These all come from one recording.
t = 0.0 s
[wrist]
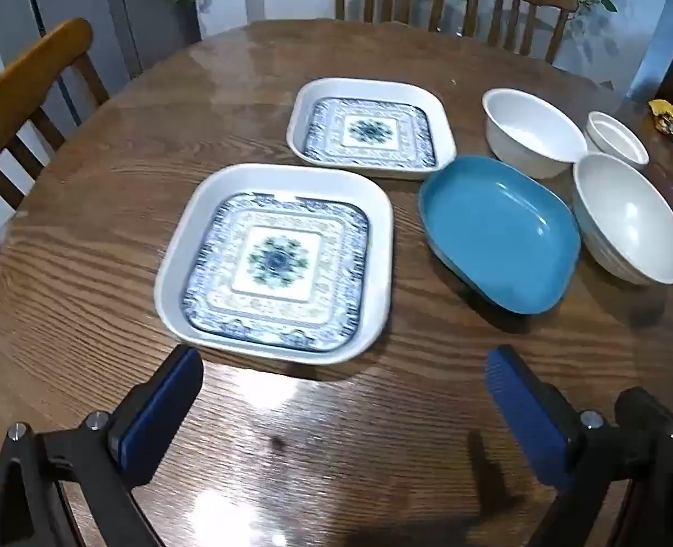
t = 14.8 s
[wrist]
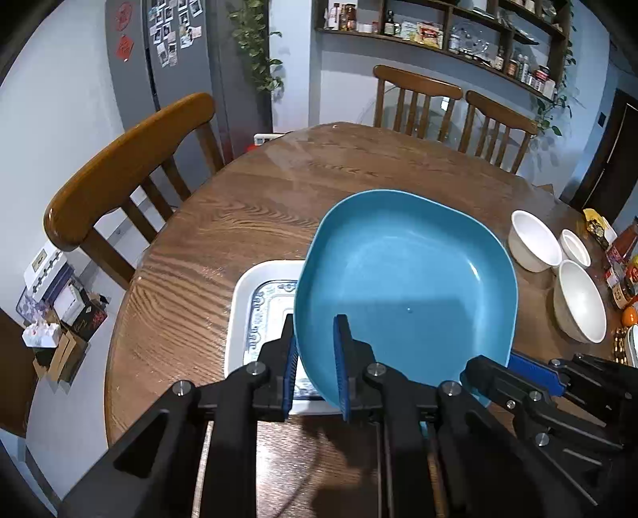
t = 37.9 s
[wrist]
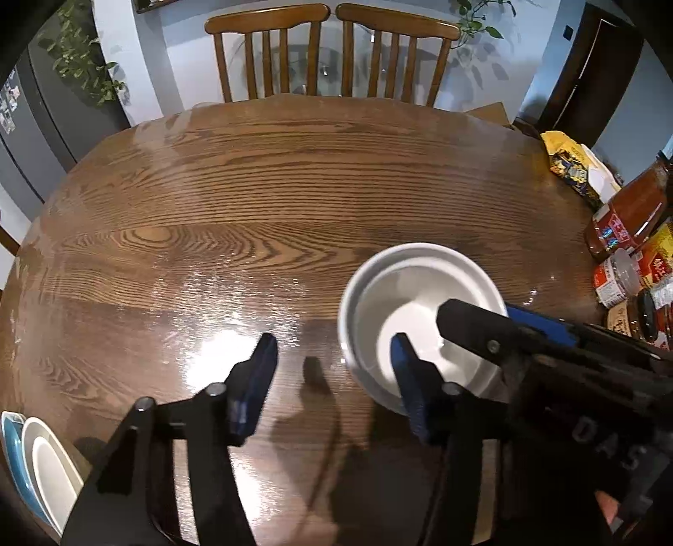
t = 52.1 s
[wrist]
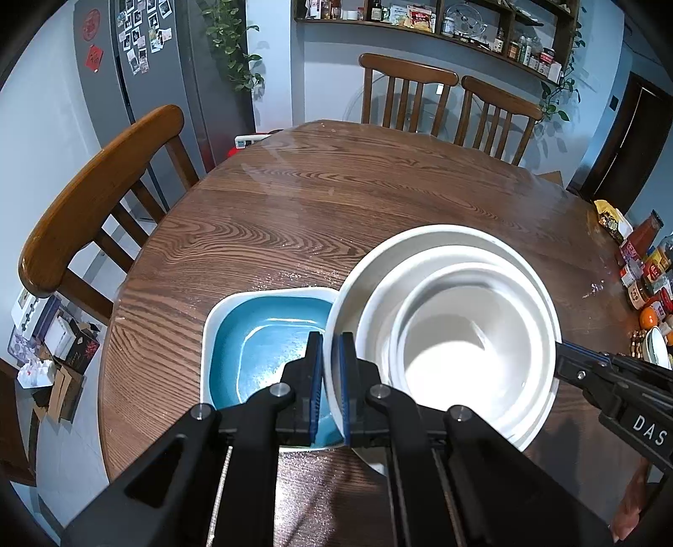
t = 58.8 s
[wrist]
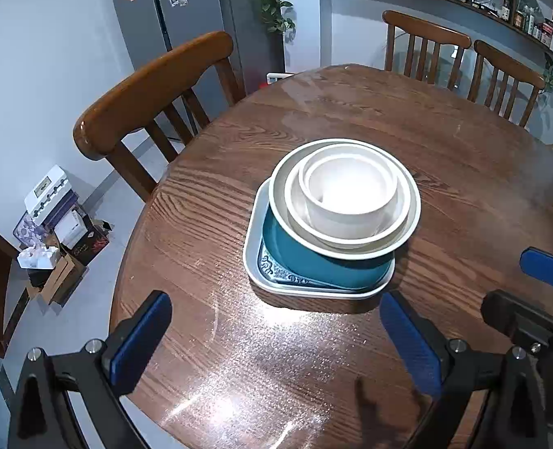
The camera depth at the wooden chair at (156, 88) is 36 cm.
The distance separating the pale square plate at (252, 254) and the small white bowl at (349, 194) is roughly 10 cm.
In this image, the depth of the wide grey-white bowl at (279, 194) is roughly 22 cm.
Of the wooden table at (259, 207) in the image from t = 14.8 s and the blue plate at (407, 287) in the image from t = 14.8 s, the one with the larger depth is the wooden table.
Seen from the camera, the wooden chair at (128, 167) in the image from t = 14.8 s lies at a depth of 28 cm.
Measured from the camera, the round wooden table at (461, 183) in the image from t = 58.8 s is 28 cm away.
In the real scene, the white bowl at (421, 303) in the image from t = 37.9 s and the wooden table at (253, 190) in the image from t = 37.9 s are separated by 17 cm, point to point.
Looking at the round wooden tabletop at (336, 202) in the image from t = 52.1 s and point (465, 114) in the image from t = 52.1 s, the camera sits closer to the round wooden tabletop at (336, 202) in the image from t = 52.1 s.
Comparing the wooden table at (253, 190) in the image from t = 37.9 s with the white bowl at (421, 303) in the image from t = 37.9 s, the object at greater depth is the wooden table.
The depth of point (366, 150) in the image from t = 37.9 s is 24 cm.
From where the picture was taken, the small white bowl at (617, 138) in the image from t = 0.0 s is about 25 cm away.
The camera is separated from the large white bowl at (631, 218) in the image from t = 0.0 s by 22 cm.
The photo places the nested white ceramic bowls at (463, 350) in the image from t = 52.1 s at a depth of 12 cm.
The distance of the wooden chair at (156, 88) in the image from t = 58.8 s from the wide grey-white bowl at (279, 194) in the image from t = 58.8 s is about 34 cm.
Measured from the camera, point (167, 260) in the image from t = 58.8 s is 26 cm away.
